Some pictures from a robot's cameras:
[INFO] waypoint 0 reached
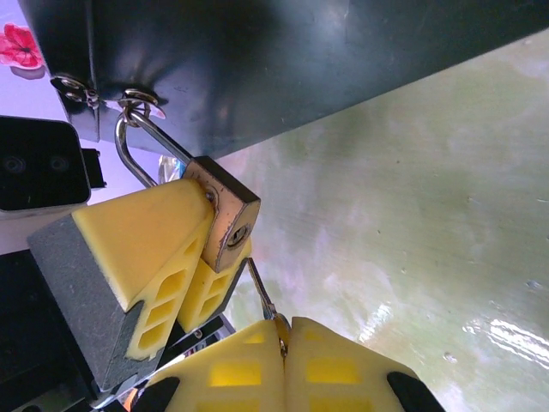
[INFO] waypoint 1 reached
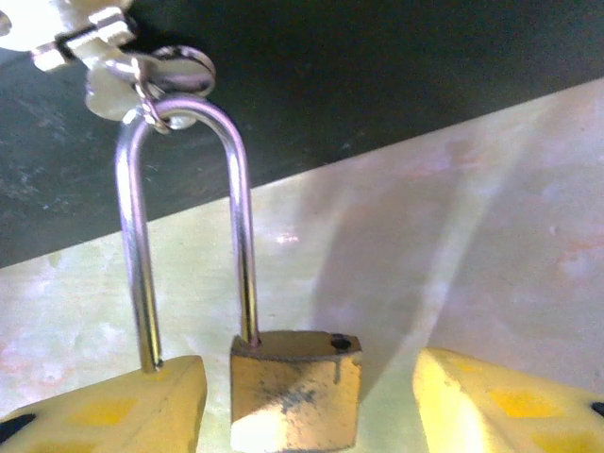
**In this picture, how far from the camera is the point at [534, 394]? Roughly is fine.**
3 inches

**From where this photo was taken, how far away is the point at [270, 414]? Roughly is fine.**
3 inches

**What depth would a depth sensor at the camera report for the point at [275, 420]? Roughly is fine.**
3 inches

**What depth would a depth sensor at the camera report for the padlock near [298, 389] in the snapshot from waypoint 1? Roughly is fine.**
3 inches

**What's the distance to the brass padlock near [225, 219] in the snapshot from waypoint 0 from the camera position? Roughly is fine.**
4 inches

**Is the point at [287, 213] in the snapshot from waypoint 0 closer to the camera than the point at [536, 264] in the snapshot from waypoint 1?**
No

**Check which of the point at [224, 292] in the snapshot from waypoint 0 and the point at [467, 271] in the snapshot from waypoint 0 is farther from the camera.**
The point at [224, 292] in the snapshot from waypoint 0

